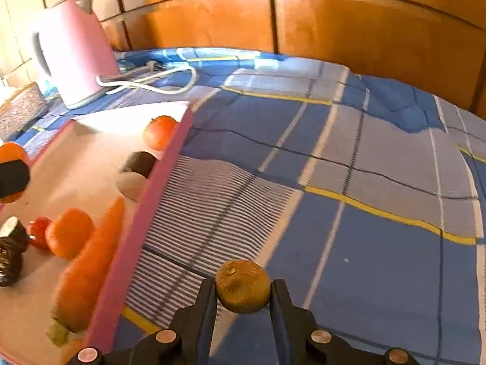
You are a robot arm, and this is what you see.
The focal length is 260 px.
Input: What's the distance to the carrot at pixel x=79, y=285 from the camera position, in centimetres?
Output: 13.5 cm.
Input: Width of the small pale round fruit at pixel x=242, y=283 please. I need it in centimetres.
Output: 2.4 cm.
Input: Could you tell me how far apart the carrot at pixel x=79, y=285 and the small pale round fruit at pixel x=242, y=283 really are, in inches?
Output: 4.1 in.
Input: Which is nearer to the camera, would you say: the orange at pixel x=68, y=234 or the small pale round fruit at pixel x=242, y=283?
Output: The small pale round fruit.
